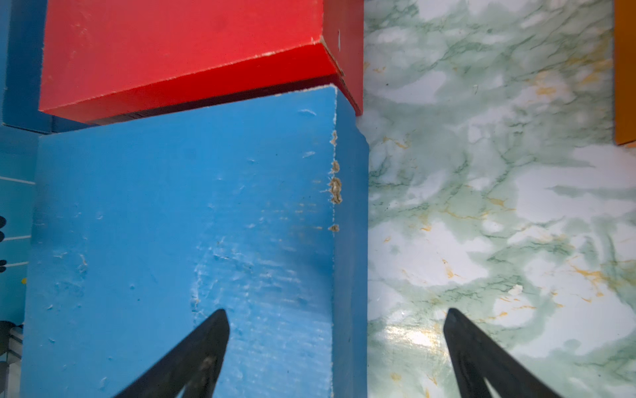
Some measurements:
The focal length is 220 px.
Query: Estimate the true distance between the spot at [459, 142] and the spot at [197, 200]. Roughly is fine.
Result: Approximately 23 cm.
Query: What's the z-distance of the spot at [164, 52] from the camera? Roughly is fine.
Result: Maybe 17 cm.
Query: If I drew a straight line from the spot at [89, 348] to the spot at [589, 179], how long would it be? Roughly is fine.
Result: 43 cm or so.
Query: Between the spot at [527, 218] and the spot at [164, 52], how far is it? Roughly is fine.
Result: Straight line: 32 cm.
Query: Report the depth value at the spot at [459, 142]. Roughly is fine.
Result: The spot at [459, 142] sits about 21 cm away.
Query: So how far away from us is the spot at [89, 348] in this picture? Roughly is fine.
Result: Estimated at 18 cm.
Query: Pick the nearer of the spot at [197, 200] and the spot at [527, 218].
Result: Should be the spot at [197, 200].
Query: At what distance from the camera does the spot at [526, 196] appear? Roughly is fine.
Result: About 19 cm.
